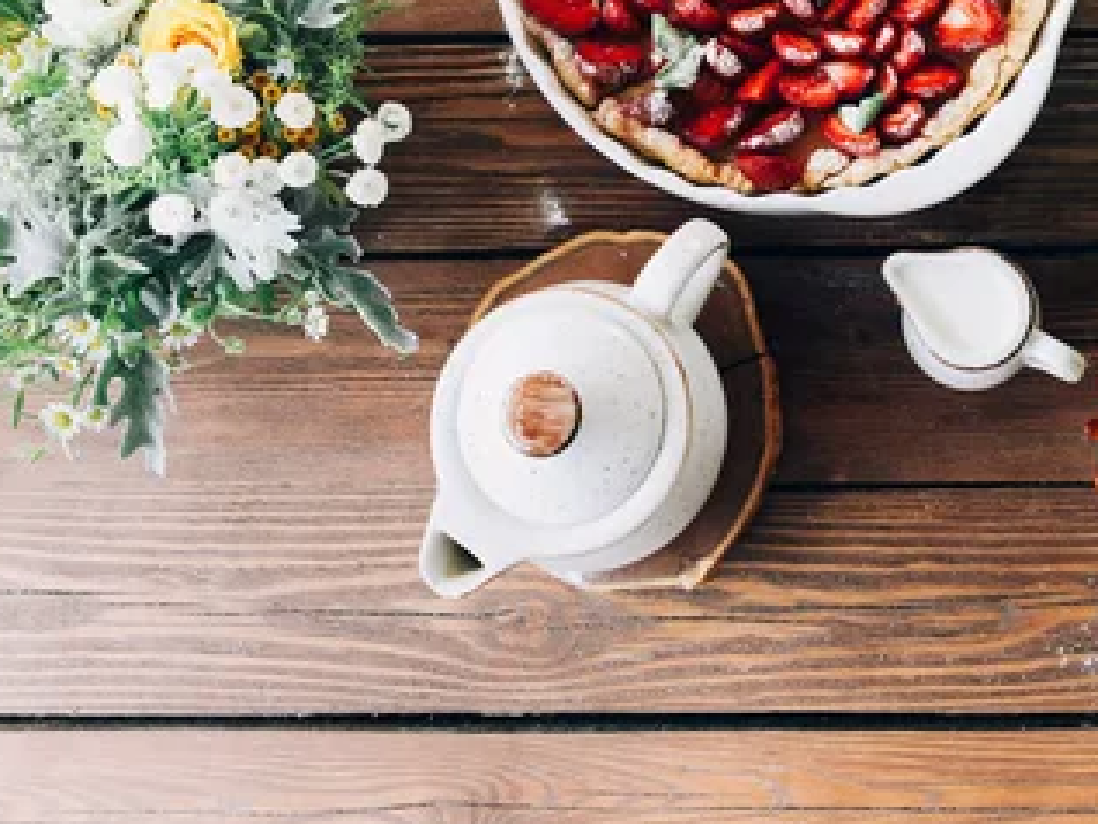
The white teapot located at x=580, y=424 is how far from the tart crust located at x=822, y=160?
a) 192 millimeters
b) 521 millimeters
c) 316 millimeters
a
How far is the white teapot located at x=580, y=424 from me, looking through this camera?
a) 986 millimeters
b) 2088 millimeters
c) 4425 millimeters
a
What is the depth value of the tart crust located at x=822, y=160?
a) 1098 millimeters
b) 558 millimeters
a
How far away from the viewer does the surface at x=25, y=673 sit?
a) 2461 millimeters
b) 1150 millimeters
b
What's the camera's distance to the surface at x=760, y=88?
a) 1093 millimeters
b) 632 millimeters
a
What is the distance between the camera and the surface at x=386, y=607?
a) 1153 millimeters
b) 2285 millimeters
a
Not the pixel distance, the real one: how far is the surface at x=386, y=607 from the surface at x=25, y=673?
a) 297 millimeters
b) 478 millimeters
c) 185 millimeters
c
